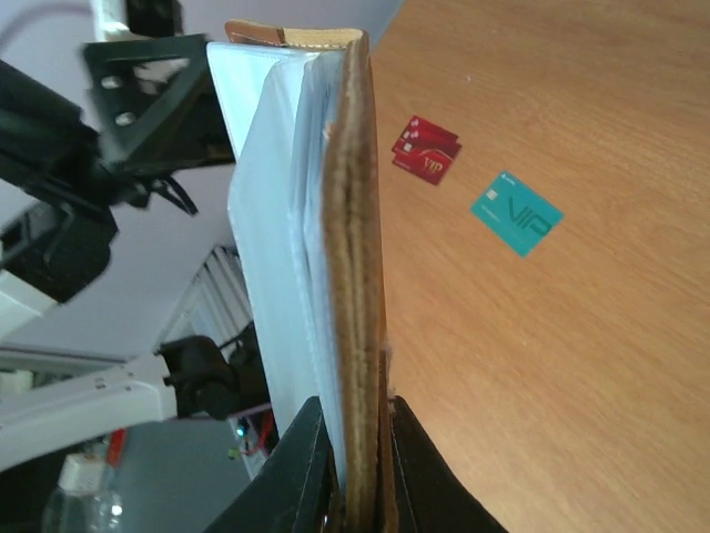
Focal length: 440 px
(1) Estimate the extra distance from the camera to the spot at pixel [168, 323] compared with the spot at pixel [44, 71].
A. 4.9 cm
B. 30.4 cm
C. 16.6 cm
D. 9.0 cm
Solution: B. 30.4 cm
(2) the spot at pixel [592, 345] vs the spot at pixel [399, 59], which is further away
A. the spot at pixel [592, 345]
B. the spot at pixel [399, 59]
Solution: B. the spot at pixel [399, 59]
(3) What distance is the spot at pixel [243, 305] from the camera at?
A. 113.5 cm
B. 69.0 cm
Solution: B. 69.0 cm
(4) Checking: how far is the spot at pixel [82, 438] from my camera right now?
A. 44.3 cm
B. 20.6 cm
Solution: A. 44.3 cm
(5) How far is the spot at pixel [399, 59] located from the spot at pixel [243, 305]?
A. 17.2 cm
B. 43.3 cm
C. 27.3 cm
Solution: B. 43.3 cm
